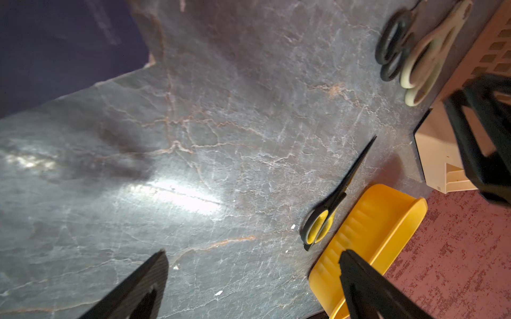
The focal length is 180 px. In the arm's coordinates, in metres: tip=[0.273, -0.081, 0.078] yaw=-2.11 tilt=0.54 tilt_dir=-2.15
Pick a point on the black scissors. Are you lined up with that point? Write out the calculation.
Black scissors: pixel (318, 224)
Where the gripper would land: (211, 189)
Gap right in the image ~ 0.139 m
Gap up in the image ~ -0.103 m
Image right, in the arm's axes = (cos(yaw), sin(yaw)) = (cos(-2.11), sin(-2.11)) = (-0.513, -0.858)
Image up, in the arm's axes = (-sin(yaw), cos(yaw)) = (0.858, -0.513)
Move = gap right * image right + gap up * image up = 0.139 * (-0.513, -0.858) + (-0.103) * (0.858, -0.513) = (-0.160, -0.066) m
New position = tip + move = (0.273, -0.081) + (-0.160, -0.066) = (0.113, -0.147) m
Distance to move = sqrt((-0.160)**2 + (-0.066)**2) = 0.173 m
Lined up (within 0.02 m)? 0.173 >= 0.02, so no
